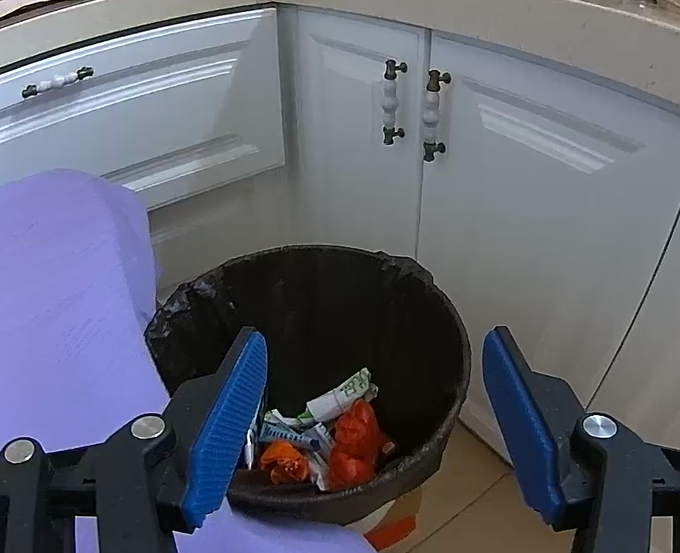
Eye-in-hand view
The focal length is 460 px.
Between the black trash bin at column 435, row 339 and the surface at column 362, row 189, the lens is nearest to the black trash bin at column 435, row 339.
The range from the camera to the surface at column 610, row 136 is 35.1cm.
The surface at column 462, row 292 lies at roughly 63.6cm from the camera.
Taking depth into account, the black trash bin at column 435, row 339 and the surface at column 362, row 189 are 40.1cm apart.
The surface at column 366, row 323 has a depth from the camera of 46.5cm.
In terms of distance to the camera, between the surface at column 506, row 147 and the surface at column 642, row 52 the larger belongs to the surface at column 506, row 147.
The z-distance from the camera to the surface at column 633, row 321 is 40.9cm.
